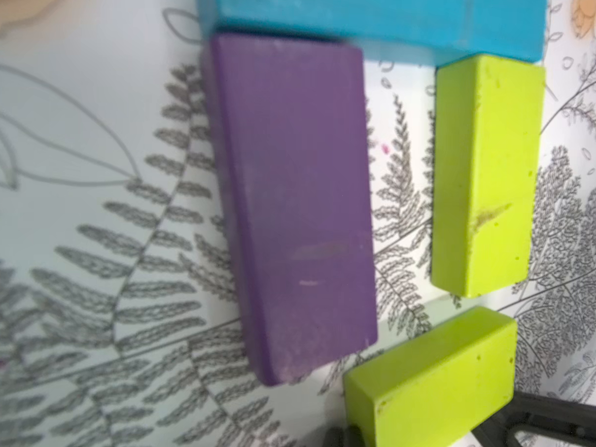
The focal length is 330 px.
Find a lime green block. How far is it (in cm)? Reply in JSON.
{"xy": [489, 90], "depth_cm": 8.4}
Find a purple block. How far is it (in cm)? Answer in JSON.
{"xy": [285, 97], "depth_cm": 5.8}
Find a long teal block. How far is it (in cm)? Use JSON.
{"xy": [430, 13], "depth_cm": 7.0}
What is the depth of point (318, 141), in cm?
6.2
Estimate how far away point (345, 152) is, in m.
0.066
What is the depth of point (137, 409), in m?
0.068
